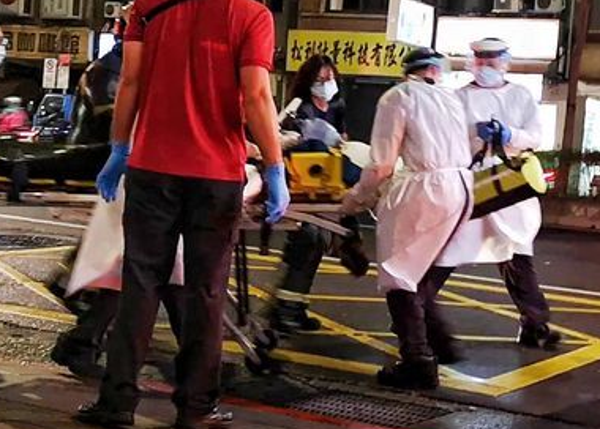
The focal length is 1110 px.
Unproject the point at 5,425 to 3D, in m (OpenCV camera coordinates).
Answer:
(-1.12, 0.80, 4.25)

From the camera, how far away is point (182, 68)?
4.35 m

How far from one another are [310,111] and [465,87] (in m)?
1.05

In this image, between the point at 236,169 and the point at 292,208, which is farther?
the point at 292,208

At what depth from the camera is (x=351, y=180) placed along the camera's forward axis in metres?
6.58

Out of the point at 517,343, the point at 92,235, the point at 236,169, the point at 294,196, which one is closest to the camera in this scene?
the point at 236,169

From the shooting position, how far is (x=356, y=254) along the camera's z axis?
6970 mm

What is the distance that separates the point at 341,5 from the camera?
3208 centimetres

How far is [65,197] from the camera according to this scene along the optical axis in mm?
5624

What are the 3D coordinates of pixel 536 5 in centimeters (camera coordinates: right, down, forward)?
(593, -526, 2778)

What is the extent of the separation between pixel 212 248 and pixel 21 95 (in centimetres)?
3473

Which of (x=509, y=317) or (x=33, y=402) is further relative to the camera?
(x=509, y=317)

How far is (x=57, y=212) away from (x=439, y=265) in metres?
2.20

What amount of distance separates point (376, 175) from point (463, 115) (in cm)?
73

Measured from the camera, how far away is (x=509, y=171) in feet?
22.4

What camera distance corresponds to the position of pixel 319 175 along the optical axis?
21.0 ft

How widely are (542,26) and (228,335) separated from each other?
75.3 ft

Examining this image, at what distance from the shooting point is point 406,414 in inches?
220

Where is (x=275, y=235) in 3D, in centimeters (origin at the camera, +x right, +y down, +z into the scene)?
(-26, 23, 1204)

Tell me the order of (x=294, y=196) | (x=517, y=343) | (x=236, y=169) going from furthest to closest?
1. (x=517, y=343)
2. (x=294, y=196)
3. (x=236, y=169)

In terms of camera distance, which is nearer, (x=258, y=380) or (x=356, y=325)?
(x=258, y=380)

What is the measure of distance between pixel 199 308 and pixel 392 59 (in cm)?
2678

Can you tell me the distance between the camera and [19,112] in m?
32.4
